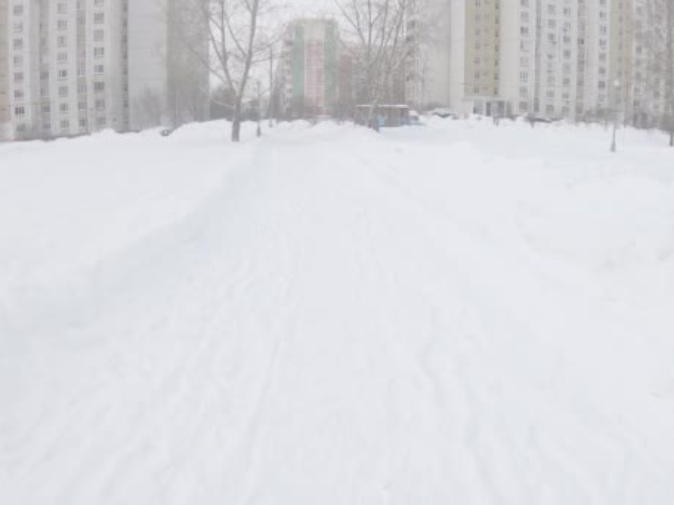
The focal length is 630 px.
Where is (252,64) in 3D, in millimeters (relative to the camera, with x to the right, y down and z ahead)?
(-5296, -11806, 39854)

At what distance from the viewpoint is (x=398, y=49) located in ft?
159

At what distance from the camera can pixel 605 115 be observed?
252 feet

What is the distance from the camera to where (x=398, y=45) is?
48.1 meters

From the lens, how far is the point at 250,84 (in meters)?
57.2

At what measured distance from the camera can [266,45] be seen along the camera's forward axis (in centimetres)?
3934

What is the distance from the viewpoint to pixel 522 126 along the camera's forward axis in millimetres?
46669

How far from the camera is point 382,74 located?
150ft

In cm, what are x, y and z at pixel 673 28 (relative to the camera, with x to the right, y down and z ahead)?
(2311, -1539, 4249)

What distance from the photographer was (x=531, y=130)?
40931mm

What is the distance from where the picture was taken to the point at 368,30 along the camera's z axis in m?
43.7

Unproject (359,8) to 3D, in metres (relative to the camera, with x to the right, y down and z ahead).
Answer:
(1.62, -17.07, 44.06)
